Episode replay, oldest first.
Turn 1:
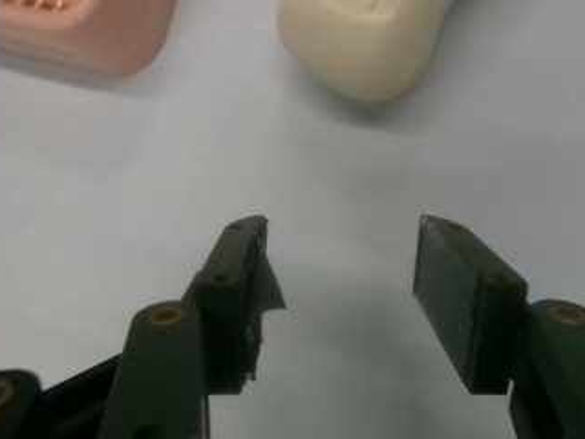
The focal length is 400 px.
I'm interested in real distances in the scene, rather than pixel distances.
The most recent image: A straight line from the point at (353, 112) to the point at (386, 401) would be 97 mm long.
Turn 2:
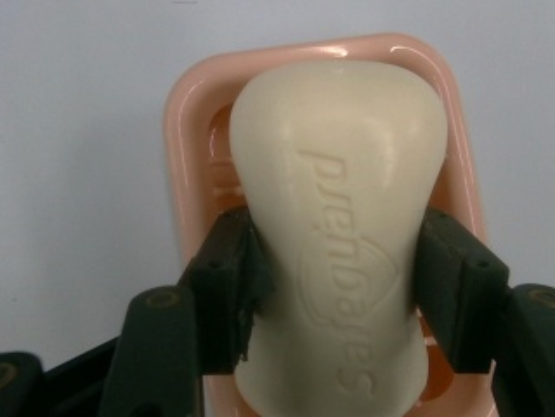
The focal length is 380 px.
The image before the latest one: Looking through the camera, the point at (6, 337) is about 175 mm away.
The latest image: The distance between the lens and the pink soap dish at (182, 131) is 110 mm.
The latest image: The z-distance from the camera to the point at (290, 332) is 84 mm.
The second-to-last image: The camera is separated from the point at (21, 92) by 177 mm.
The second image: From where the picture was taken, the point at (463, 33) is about 136 mm away.
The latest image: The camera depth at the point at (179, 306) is 67 mm.
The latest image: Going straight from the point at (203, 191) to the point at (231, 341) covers 51 mm.
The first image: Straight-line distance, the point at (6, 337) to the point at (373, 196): 168 mm.
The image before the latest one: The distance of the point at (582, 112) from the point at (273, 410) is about 139 mm.
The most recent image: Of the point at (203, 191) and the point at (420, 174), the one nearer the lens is the point at (420, 174).
